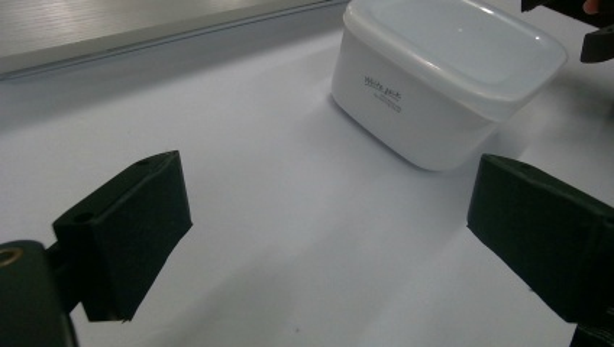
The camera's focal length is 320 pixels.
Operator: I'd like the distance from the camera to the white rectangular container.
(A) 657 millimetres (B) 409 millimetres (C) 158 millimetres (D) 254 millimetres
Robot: (C)
